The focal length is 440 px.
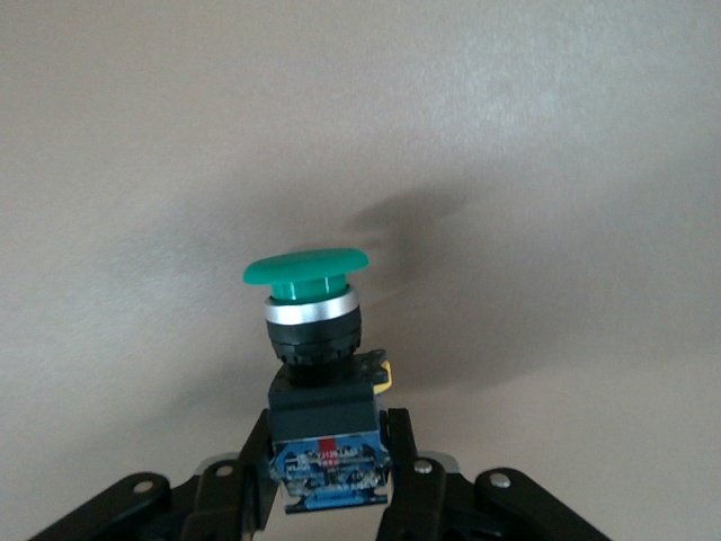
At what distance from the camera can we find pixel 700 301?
15.8 cm

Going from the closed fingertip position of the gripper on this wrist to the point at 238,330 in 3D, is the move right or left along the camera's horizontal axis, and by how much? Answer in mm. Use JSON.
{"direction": "left", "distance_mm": 43}

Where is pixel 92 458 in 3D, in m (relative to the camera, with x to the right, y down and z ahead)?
(-0.135, 0.093, 0.216)

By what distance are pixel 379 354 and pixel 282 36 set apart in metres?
0.12

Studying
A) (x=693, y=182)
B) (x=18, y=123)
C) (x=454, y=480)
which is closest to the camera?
(x=454, y=480)

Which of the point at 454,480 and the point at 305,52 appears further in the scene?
the point at 305,52

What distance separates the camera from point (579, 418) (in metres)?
0.18

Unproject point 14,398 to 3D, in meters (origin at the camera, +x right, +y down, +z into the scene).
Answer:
(-0.172, 0.062, 0.213)

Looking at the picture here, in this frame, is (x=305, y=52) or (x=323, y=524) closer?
(x=305, y=52)

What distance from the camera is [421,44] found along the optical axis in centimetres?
14.9

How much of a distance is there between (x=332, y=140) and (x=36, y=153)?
0.410 ft

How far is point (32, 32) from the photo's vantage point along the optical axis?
0.545 ft

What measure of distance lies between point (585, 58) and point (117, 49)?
16.8 centimetres

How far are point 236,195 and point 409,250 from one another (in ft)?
0.23

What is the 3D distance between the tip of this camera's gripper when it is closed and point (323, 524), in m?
0.07

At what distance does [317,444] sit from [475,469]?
89mm

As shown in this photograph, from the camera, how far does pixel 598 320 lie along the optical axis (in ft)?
0.54

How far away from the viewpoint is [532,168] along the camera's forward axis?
154 mm

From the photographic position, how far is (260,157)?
16.6 centimetres

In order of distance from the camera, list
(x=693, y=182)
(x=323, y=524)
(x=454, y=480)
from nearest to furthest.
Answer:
(x=454, y=480), (x=693, y=182), (x=323, y=524)

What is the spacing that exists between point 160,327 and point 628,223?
0.631 ft

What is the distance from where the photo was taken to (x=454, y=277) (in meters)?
0.17

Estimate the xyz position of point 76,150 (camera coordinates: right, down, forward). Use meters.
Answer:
(-0.117, -0.050, 0.176)

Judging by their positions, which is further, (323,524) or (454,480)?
(323,524)

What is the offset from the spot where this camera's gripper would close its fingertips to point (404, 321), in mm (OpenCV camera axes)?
(28, -40, 12)

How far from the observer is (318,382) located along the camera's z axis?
13.7cm

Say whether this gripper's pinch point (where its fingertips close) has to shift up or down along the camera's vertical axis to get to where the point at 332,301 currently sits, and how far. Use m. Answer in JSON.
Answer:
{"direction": "up", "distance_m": 0.051}
